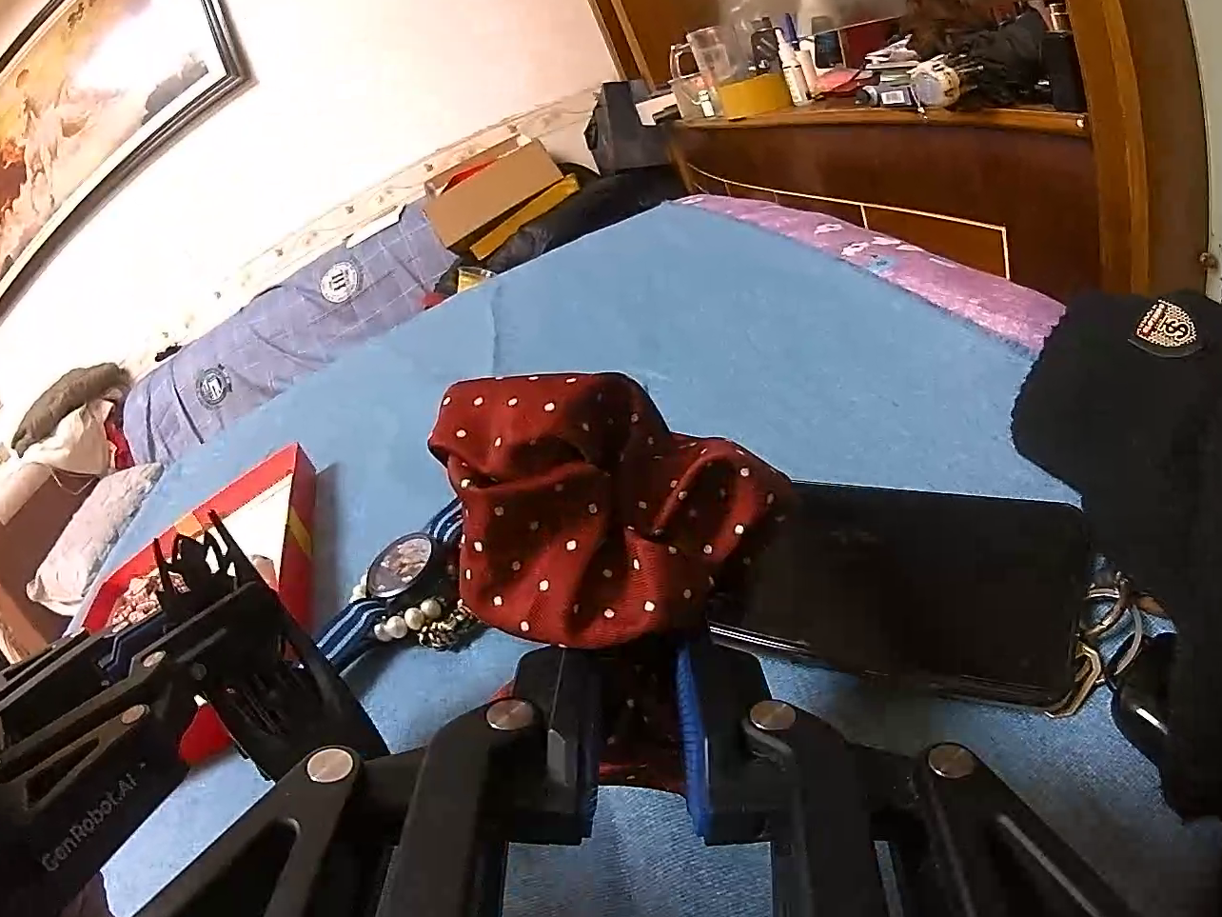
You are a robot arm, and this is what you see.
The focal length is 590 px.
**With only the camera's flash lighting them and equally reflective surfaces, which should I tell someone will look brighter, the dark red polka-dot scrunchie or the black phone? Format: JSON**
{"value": "the dark red polka-dot scrunchie"}

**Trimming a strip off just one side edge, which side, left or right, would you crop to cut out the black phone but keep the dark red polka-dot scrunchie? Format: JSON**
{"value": "right"}

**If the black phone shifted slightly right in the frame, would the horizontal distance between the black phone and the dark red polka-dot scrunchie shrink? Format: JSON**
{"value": "no"}

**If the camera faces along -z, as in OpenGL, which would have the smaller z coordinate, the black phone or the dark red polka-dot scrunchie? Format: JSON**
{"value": "the black phone"}

